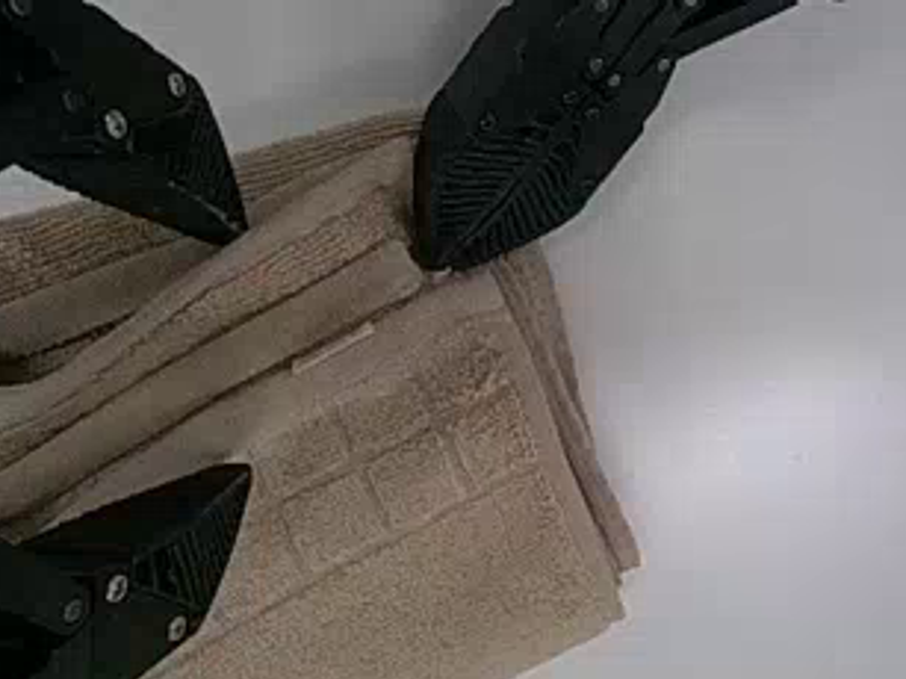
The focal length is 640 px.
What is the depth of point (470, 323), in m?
0.216
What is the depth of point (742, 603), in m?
0.321
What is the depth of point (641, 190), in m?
0.249
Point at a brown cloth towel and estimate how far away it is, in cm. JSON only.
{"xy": [160, 355], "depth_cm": 19.3}
